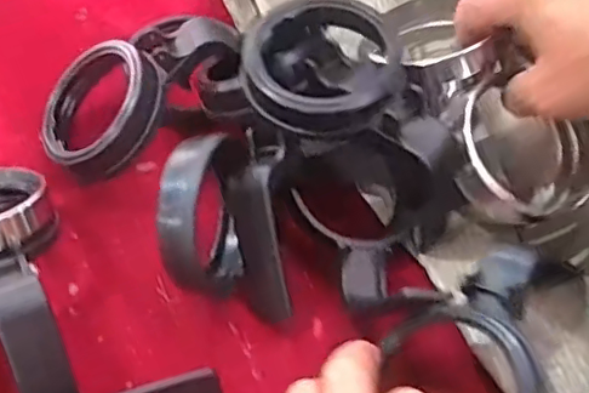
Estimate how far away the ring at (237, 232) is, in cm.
31.9
